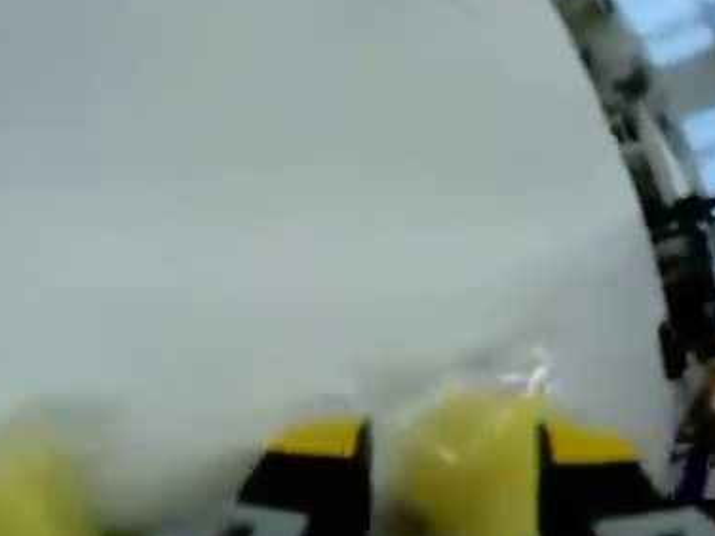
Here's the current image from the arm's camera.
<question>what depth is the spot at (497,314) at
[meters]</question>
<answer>Roughly 0.218 meters.</answer>
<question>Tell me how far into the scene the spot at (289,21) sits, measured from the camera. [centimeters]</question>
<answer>Roughly 17.6 centimeters.</answer>
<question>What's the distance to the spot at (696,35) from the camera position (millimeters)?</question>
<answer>Roughly 2472 millimeters.</answer>
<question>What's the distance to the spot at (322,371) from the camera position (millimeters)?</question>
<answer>Roughly 145 millimeters.</answer>
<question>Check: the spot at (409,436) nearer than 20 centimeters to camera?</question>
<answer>Yes.</answer>
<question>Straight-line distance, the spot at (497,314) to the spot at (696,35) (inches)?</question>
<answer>Roughly 186.0 inches.</answer>
